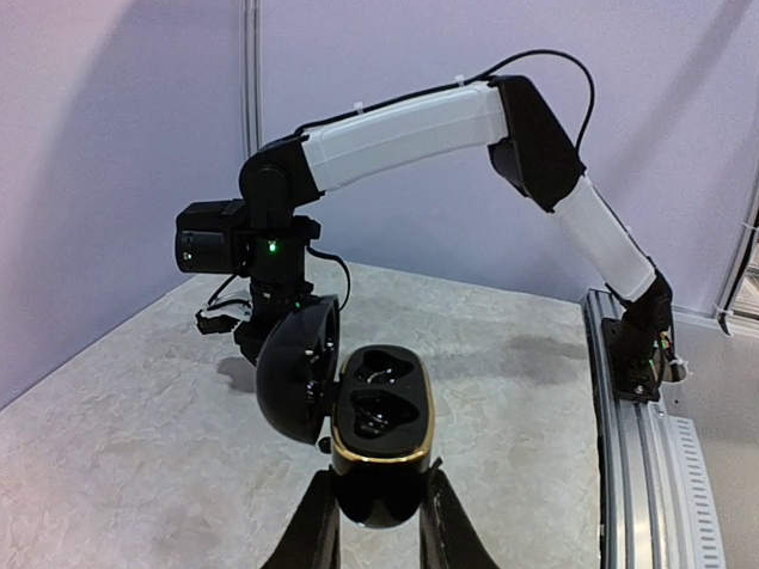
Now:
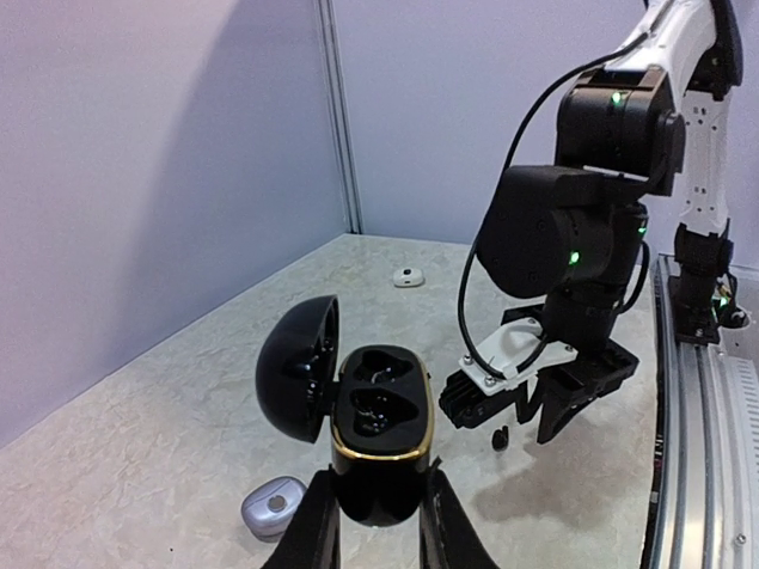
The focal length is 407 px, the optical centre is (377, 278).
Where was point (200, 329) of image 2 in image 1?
[85, 364]
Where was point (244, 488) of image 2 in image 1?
out of view
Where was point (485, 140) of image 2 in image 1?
hidden
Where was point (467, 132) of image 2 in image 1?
hidden
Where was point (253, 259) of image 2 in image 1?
[146, 277]
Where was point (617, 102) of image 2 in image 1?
moved
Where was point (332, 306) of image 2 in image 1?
on the gripper
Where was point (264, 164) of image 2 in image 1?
[162, 166]
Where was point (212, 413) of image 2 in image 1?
[102, 486]
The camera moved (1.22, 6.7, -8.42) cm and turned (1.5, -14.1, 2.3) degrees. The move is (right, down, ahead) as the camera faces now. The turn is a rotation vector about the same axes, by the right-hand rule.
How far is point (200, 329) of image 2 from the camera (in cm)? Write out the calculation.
Same point in image 1: (85, 364)
Lens distortion: too large to triangulate
Estimated depth ≈ 64.1 cm
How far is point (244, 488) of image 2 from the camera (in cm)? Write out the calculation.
Same point in image 1: out of view, so can't triangulate
Estimated depth ≈ 34.2 cm
